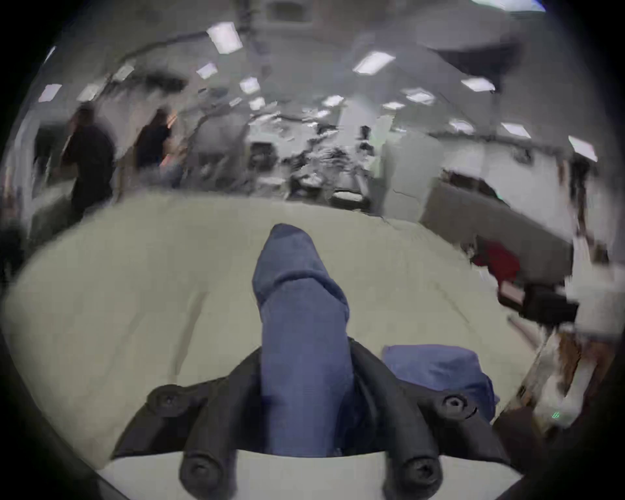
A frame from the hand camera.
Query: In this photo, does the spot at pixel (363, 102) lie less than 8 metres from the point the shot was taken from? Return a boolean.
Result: true
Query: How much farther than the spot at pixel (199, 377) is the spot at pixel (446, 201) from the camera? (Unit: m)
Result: 0.793 metres
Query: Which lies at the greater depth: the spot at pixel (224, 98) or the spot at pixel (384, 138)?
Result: the spot at pixel (384, 138)
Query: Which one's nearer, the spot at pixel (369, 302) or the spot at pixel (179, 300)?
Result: the spot at pixel (179, 300)
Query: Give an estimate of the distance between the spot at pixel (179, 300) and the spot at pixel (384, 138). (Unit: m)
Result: 4.115 metres
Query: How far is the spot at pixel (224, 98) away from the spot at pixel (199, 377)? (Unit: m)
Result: 1.233 metres
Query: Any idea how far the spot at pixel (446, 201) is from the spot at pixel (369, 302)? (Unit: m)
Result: 1.035 metres
